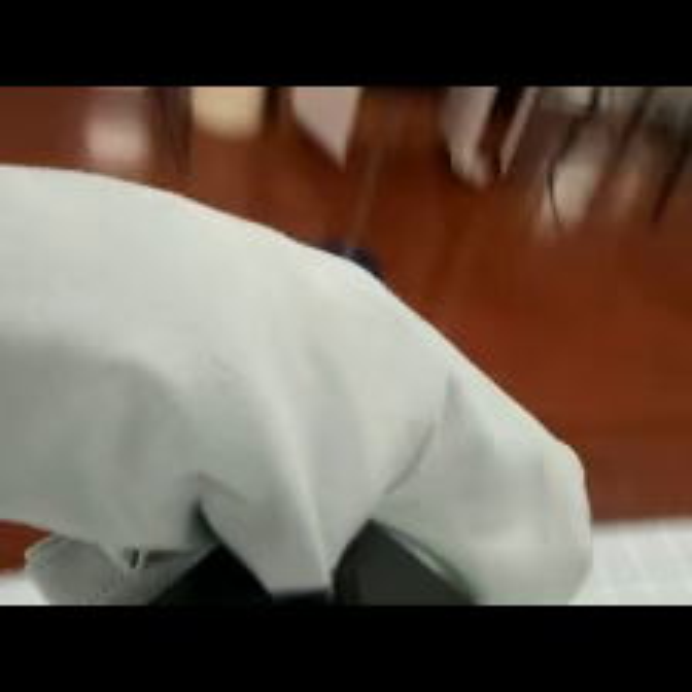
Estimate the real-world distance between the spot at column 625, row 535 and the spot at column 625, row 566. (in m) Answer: 0.04
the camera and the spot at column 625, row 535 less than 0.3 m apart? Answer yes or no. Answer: No.
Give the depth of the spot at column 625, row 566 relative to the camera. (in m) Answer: 0.72
